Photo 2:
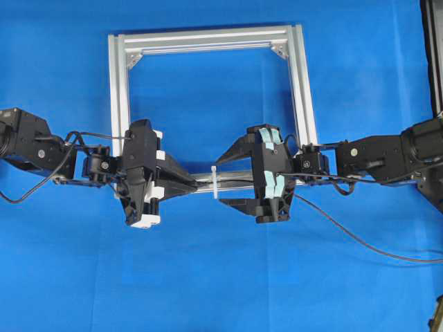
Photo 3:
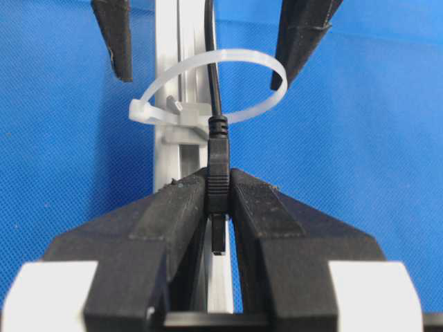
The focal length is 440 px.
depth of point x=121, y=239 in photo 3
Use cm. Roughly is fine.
Estimated at 8 cm.
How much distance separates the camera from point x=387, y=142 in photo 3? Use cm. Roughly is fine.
About 24 cm.
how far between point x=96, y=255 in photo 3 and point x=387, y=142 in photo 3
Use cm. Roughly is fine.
My estimate is 20 cm.
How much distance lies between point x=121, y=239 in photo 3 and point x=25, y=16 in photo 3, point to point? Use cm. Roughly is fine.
About 20 cm, straight-line.
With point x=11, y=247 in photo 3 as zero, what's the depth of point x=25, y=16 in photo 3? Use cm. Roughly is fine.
It's 5 cm deeper.
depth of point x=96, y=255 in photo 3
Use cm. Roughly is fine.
I'd say 7 cm.
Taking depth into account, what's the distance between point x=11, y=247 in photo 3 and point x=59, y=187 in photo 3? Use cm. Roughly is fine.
About 3 cm, straight-line.
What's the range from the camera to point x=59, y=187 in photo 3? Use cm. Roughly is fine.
Approximately 20 cm.
